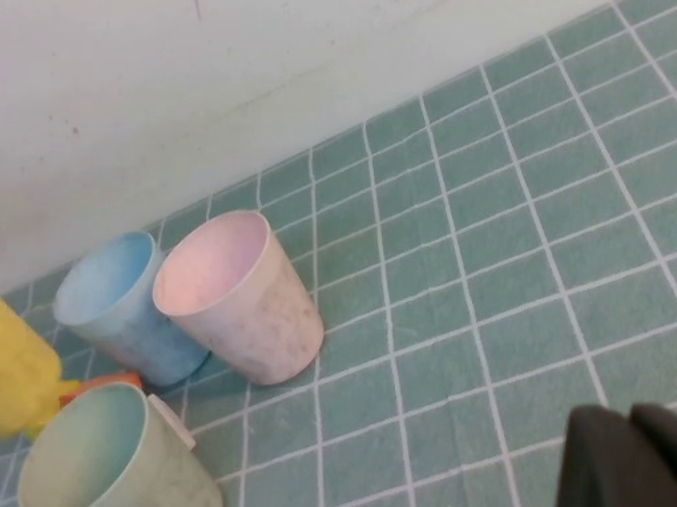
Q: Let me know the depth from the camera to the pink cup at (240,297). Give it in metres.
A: Approx. 0.407 m
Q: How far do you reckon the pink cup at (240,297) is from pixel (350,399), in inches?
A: Approx. 3.2 in
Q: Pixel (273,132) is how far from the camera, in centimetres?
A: Approx. 60.8 cm
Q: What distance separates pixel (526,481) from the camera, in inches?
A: Approx. 13.7 in
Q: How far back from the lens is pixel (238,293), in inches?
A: Approx. 15.9 in
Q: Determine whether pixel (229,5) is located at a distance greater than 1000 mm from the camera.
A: No
